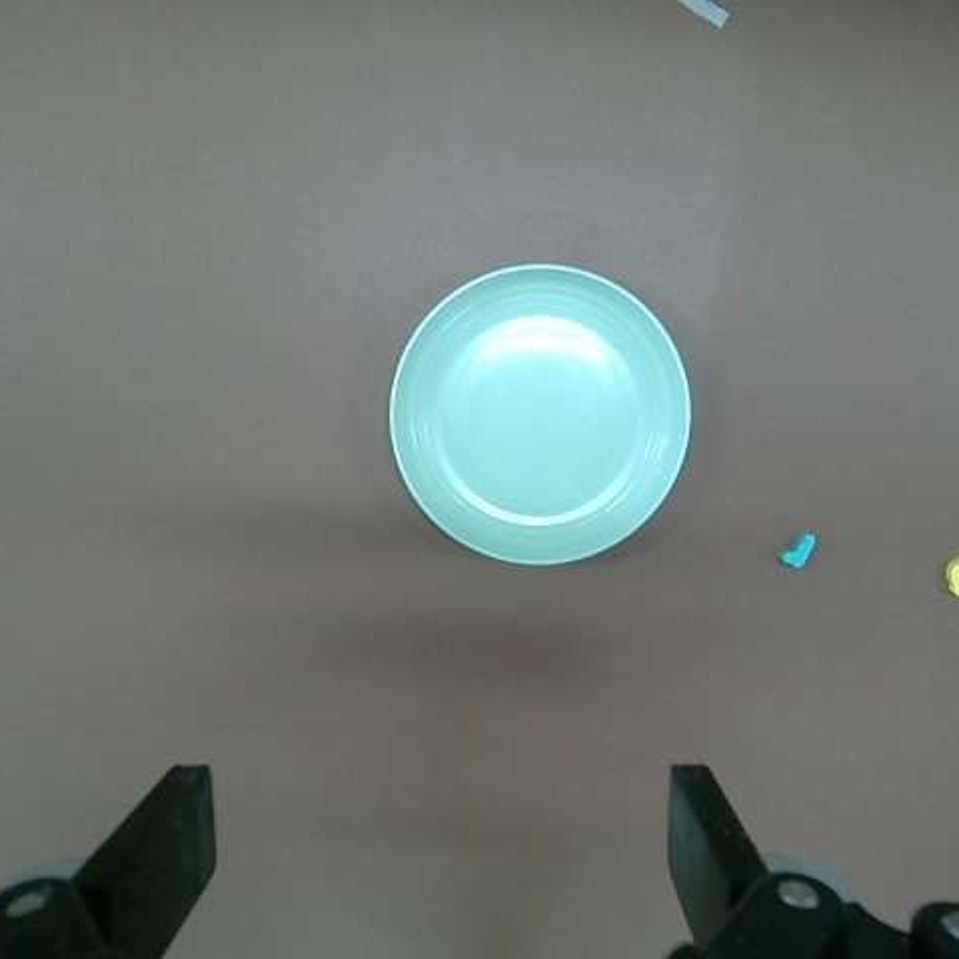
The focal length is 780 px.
[request] For the TCP to reach the green plate at (540, 416), what translation is needed in the TCP frame? Use mm.
[reply] Right 43 millimetres, up 79 millimetres and forward 372 millimetres
